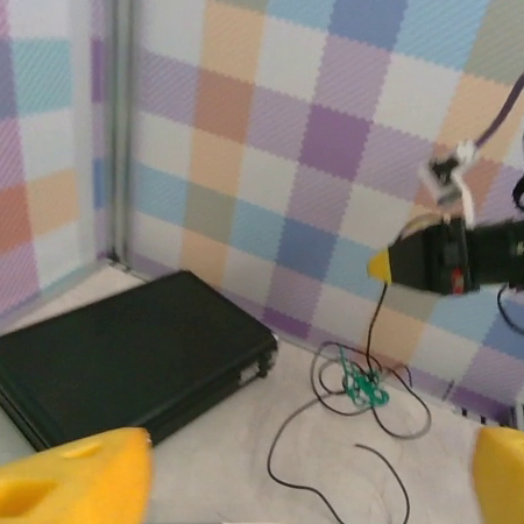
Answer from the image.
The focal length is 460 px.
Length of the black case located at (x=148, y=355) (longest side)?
~30.5cm

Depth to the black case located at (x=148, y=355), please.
~54.1cm

